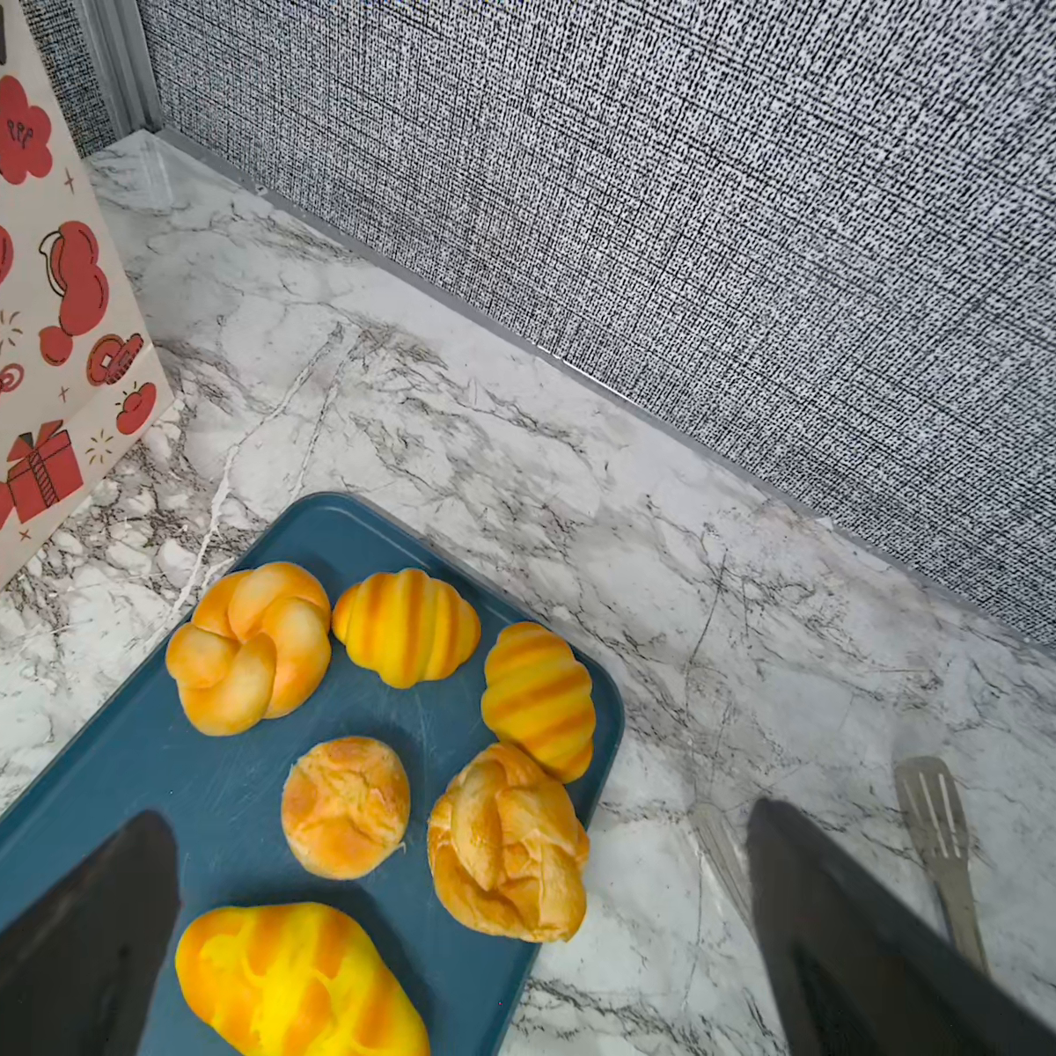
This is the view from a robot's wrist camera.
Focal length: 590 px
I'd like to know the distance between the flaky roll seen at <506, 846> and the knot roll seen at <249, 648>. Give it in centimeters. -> roughly 17.5 centimeters
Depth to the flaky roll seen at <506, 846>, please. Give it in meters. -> 0.306 meters, roughly.
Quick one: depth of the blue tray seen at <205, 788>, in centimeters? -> Depth: 33.4 centimeters.
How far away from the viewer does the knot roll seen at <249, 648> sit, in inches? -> 13.5 inches from the camera.
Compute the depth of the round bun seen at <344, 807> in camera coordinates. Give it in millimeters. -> Depth: 306 millimeters.
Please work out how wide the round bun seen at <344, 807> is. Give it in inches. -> That'd be about 2.6 inches.
